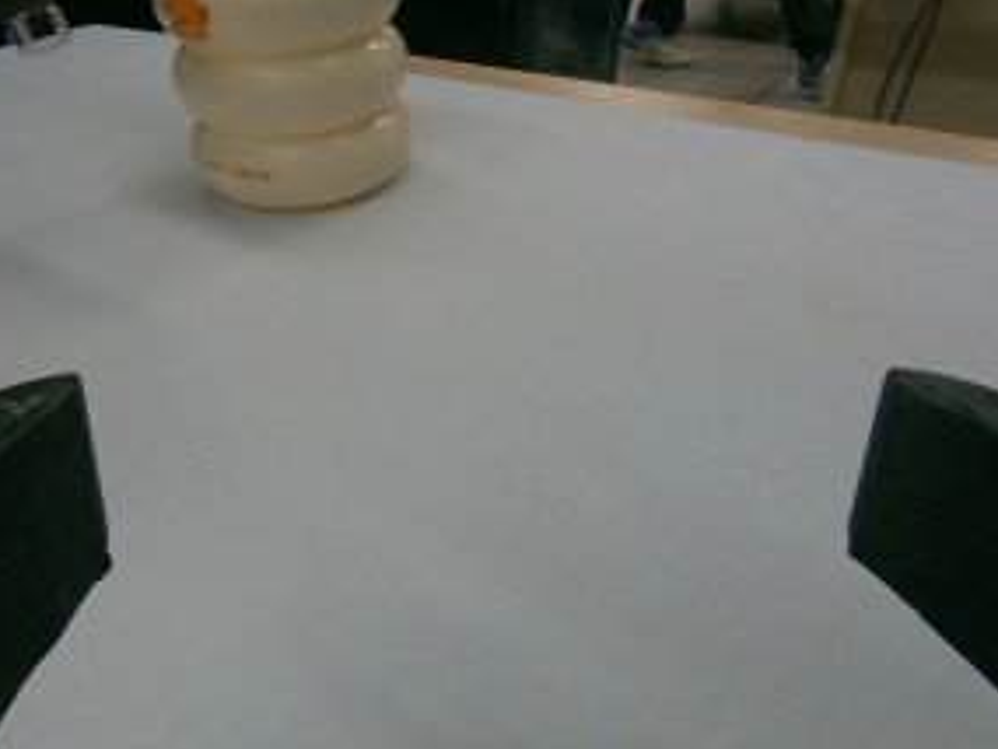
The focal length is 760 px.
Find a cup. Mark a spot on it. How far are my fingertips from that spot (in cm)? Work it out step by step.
Where the fingertips would meet: pixel (482, 456), depth ≈ 11.2 cm
Cup: pixel (295, 99), depth ≈ 30.5 cm
Ahead = object depth - fingertip depth = 30.5 - 11.2 = 19.3 cm
Right of the fingertips ≈ -6.0 cm
Down from the fingertips ≈ -13.2 cm
Straight-line distance = sqrt(ahead^2 + right^2 + down^2) = sqrt(19.3^2 + (-6.0)^2 + (-13.2)^2) = 24.1 cm
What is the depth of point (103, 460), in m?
0.22
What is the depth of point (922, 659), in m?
0.15
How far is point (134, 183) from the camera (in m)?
0.38
